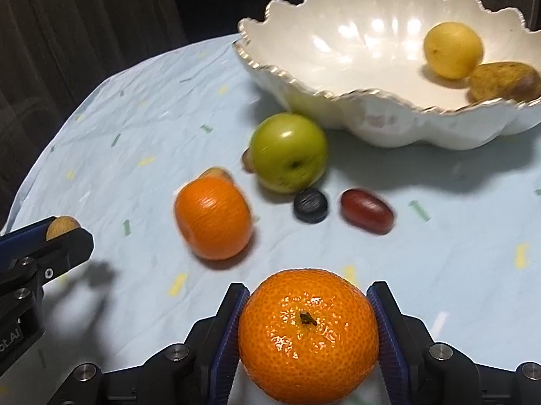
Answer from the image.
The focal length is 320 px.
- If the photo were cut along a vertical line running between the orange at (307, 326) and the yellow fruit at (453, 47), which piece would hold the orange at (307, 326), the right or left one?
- Left.
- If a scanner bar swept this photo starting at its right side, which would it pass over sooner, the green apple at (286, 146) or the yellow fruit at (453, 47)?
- The yellow fruit.
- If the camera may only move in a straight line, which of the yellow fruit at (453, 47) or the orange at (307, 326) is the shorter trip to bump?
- The orange.
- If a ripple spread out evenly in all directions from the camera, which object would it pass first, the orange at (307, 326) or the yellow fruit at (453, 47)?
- The orange.
